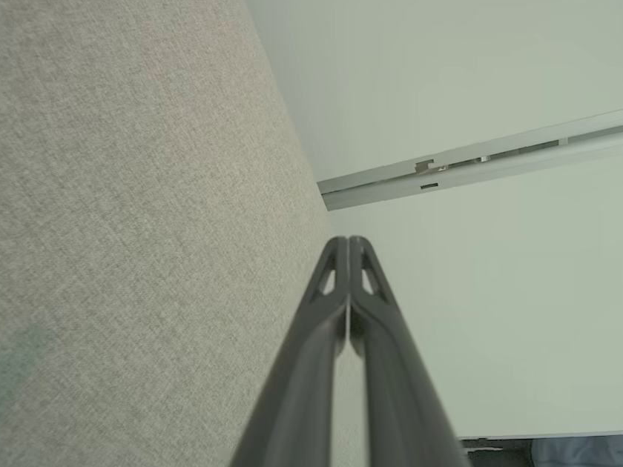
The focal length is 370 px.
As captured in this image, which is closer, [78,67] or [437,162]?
[78,67]

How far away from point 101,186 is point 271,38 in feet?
1.858

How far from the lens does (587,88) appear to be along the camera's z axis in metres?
0.559

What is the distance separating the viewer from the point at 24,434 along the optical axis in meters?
0.133

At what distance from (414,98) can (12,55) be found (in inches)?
23.81

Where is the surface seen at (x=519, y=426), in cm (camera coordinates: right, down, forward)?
(66.4, 61.6, 108.4)

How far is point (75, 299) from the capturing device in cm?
15.5

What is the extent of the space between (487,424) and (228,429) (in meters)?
1.191

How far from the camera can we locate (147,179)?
198 millimetres

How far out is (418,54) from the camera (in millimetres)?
595

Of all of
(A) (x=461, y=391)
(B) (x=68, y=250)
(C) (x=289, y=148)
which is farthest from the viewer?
(A) (x=461, y=391)

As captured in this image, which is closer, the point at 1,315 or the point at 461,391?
the point at 1,315

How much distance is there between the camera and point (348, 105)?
2.202 ft

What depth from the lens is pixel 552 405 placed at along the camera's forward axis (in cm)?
100.6

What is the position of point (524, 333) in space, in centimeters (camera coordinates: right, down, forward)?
(55.2, 25.9, 88.1)

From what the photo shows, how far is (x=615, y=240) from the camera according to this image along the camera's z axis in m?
0.697

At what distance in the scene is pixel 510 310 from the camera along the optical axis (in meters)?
0.849

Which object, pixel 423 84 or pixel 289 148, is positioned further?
pixel 423 84

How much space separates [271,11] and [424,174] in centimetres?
41.2

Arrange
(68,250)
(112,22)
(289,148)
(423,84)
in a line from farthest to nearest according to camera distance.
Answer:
(423,84)
(289,148)
(112,22)
(68,250)

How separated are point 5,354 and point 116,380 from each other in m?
0.046

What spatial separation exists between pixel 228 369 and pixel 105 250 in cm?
10.5

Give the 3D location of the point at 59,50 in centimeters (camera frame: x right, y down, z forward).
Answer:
(-11.4, -8.4, 16.6)
